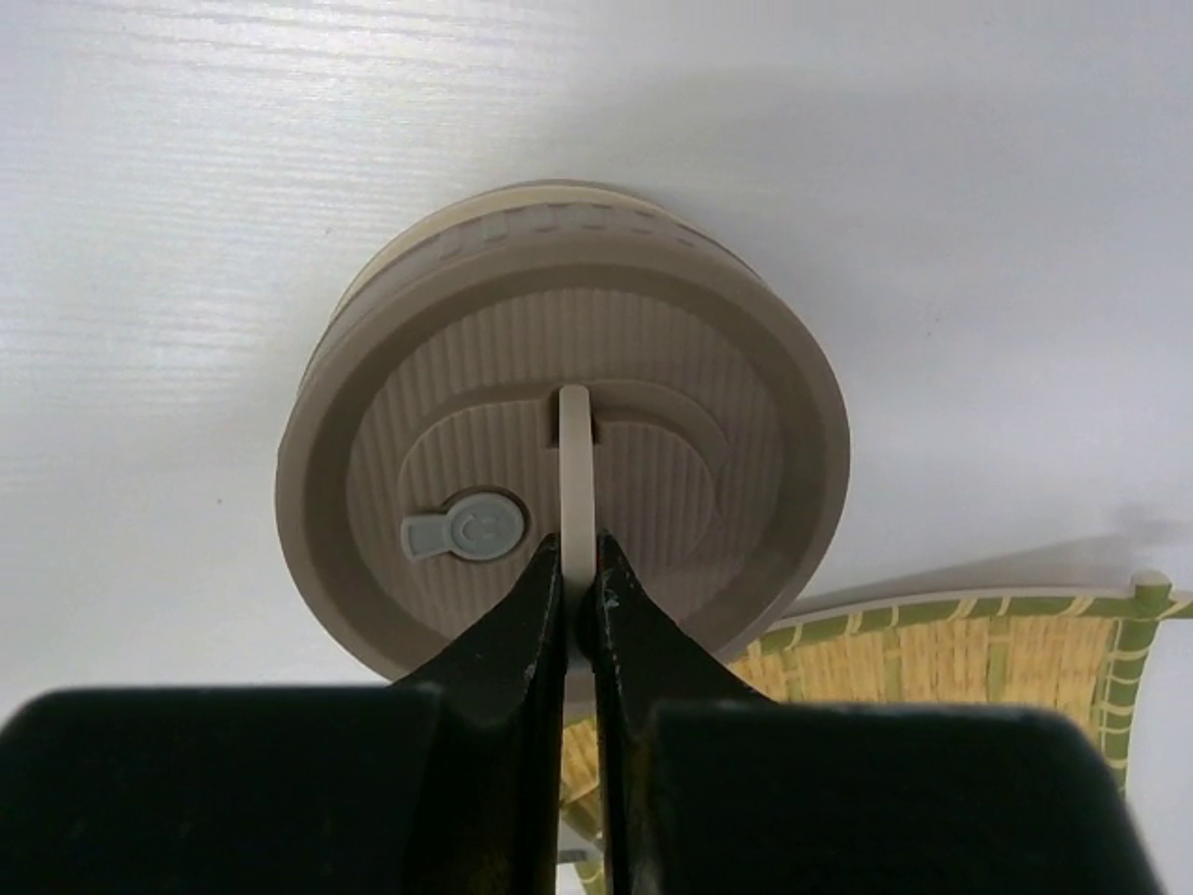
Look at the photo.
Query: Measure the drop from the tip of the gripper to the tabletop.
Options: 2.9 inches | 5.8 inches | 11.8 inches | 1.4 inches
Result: 2.9 inches
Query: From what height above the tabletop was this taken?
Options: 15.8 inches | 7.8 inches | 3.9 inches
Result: 7.8 inches
